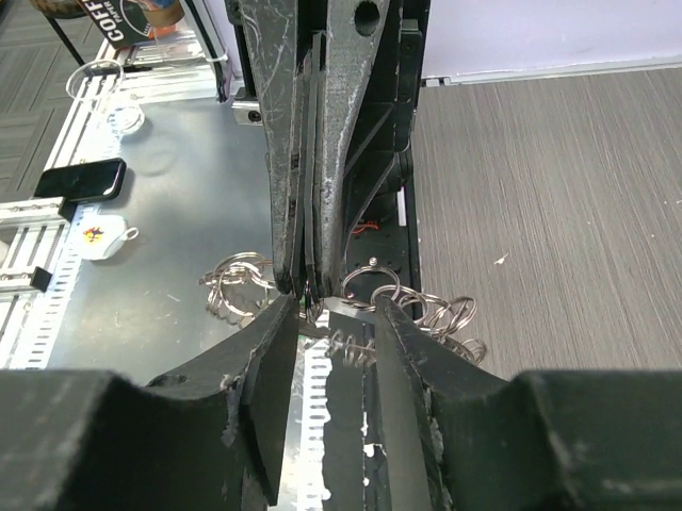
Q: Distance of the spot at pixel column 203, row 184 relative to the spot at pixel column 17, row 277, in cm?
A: 27.5 centimetres
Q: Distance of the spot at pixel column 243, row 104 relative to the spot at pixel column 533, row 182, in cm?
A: 48.7 centimetres
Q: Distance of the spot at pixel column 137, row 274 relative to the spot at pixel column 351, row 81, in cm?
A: 53.4 centimetres
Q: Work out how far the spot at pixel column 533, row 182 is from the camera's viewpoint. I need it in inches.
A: 22.1 inches
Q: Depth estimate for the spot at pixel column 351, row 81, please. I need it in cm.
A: 12.0 centimetres
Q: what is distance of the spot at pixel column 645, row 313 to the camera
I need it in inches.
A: 18.3 inches
